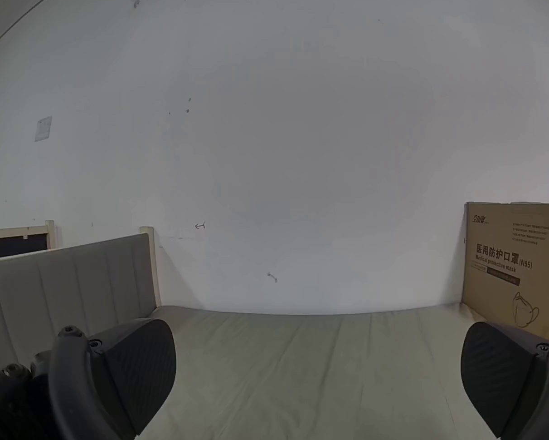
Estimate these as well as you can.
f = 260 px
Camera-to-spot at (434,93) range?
970 mm
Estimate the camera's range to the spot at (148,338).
84 mm
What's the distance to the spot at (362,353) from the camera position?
743 mm
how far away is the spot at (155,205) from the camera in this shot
1204 mm
